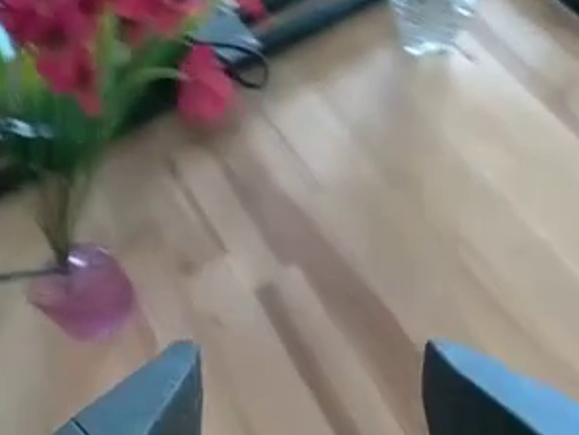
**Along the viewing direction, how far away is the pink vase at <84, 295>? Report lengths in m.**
0.482 meters

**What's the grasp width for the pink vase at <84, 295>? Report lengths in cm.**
6.6 centimeters

